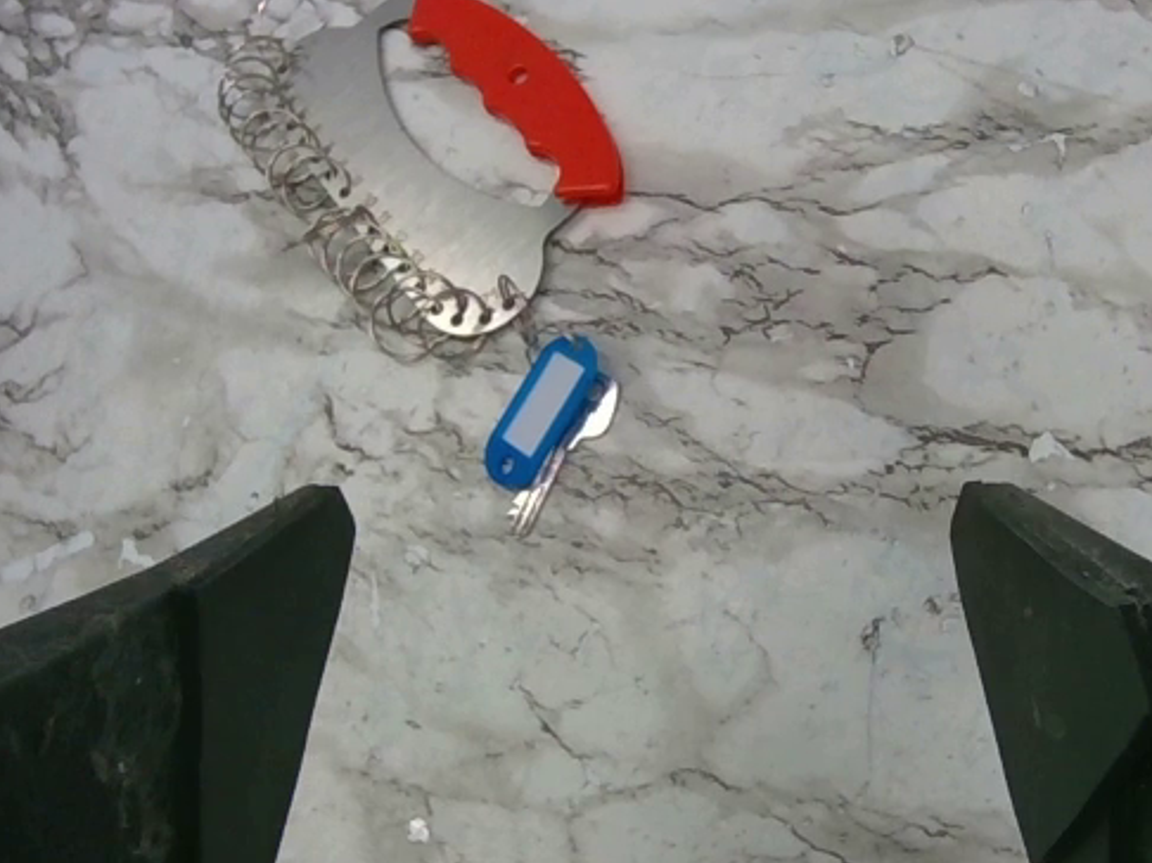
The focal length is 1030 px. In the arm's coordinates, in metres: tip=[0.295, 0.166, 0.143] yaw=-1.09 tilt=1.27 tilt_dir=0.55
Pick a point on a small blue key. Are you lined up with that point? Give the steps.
Small blue key: pixel (562, 380)
Where the gripper would land, going straight down: (790, 630)
Offset right in the image ≈ -0.061 m
Offset up in the image ≈ 0.071 m
Image right, in the arm's axes = (cos(yaw), sin(yaw)) = (cos(-1.09), sin(-1.09)) = (0.462, -0.887)
Image up, in the arm's axes = (-sin(yaw), cos(yaw)) = (0.887, 0.462)
Move = offset right × image right + offset up × image up = -0.061 × (0.462, -0.887) + 0.071 × (0.887, 0.462) = (0.035, 0.087) m
Target = tip + move = (0.295, 0.166) + (0.035, 0.087) = (0.330, 0.253) m
Length of the move = √(0.035² + 0.087²) = 0.094 m
Lined up (within 0.02 m)? 0.094 ≥ 0.02, so no
